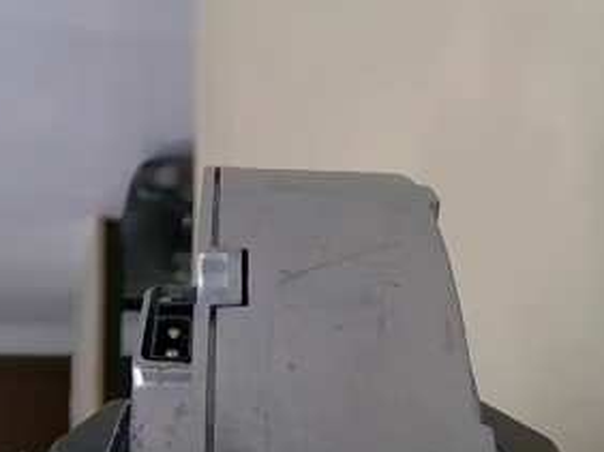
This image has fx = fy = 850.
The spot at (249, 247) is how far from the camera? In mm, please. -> Approximately 86 mm
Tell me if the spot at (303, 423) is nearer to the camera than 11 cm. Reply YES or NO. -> YES
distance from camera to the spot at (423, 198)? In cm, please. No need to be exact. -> Approximately 10 cm
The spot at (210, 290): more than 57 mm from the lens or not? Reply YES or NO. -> YES
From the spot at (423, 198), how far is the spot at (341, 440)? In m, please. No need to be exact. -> Approximately 0.03 m
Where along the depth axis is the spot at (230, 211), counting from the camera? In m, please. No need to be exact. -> Approximately 0.09 m
